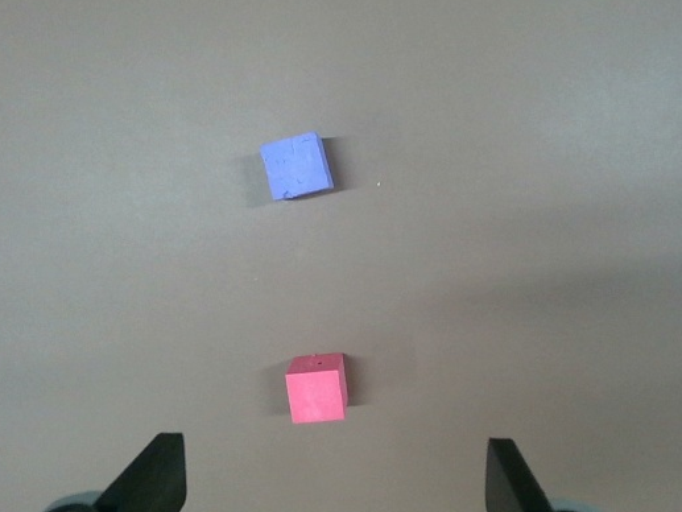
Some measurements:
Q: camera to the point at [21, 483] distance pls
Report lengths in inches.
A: 26.6 inches
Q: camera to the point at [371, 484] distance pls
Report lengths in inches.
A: 25.2 inches
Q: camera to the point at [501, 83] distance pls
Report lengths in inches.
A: 22.4 inches
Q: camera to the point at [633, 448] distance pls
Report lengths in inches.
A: 23.9 inches
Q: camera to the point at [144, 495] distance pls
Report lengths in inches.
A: 4.9 inches
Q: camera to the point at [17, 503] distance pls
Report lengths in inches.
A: 26.8 inches
